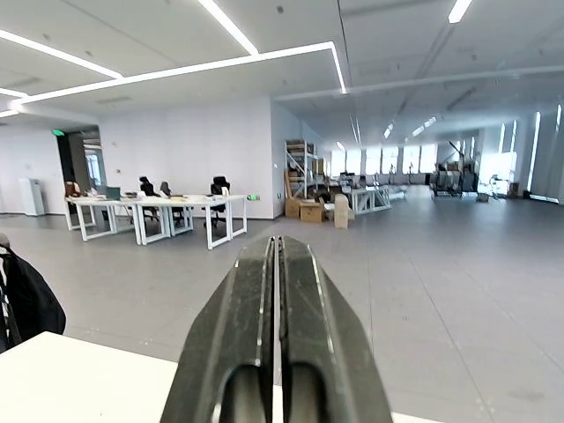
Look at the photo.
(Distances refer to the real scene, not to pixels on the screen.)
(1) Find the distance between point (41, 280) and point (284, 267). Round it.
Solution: About 114 centimeters apart.
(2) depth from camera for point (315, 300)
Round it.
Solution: I'd estimate 6 centimeters.
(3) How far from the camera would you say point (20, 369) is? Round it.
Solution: 54 centimeters.
